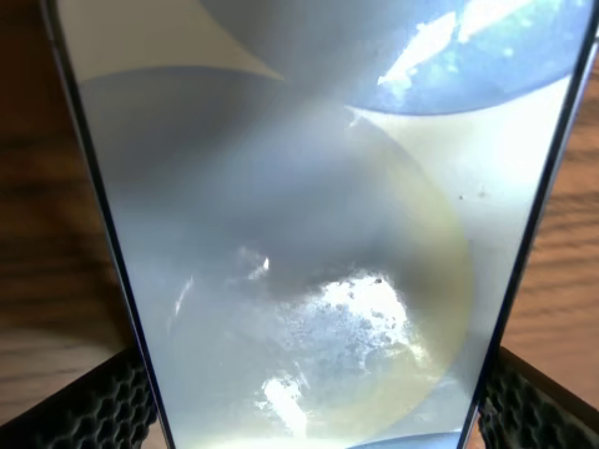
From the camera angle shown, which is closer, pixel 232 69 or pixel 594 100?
pixel 232 69

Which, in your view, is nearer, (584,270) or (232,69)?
(232,69)

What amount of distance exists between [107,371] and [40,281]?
0.023 m

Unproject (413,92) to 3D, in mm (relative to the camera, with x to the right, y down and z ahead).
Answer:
(18, -21, 64)

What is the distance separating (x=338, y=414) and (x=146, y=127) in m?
0.076

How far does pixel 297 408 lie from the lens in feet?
0.312

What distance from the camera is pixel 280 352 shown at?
87 millimetres

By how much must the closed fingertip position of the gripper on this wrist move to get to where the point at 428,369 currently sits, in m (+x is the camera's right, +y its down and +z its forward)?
(0.028, -0.001, -0.005)

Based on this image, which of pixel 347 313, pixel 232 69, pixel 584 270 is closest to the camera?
pixel 232 69

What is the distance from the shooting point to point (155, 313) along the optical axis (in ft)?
0.265

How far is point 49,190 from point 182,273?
0.091 ft

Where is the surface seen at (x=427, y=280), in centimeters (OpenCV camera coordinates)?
(2.5, 1.1, 8.0)

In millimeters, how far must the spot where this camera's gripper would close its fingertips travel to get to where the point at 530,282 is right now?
74

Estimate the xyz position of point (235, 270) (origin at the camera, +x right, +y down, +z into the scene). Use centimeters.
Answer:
(-1.2, 0.9, 7.7)

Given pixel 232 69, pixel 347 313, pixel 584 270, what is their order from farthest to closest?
pixel 584 270 → pixel 347 313 → pixel 232 69

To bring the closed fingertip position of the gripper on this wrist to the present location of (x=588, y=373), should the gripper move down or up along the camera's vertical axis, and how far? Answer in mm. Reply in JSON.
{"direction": "down", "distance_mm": 25}

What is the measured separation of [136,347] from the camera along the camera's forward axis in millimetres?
87

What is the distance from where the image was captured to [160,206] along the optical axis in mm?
71

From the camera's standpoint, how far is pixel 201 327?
3.26 inches

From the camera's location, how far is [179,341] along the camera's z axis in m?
0.084

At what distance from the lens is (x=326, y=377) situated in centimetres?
9.0

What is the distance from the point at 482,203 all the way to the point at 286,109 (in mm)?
39

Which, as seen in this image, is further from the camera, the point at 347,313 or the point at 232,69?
the point at 347,313

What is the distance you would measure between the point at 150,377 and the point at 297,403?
3.4 centimetres

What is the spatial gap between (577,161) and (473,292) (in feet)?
0.162

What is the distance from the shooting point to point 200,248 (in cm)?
7.5

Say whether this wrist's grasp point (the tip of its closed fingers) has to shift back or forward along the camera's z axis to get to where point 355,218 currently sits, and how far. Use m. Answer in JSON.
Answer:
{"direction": "back", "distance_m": 0.022}
